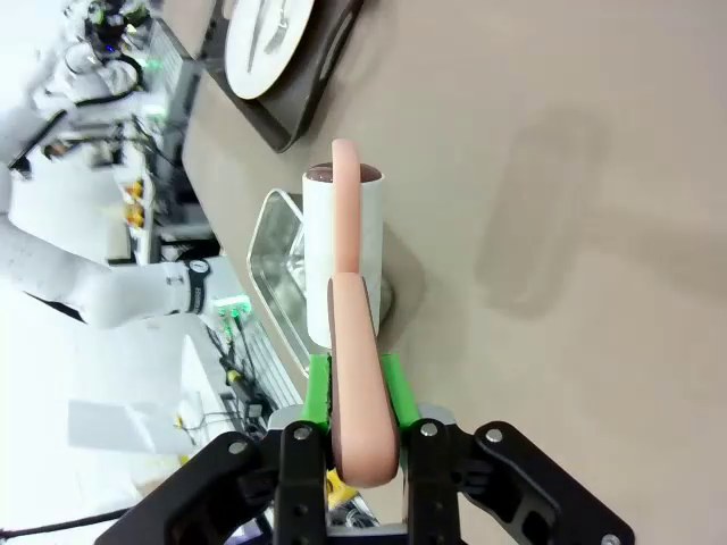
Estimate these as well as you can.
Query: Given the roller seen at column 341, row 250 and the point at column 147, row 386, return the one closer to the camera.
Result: the roller seen at column 341, row 250
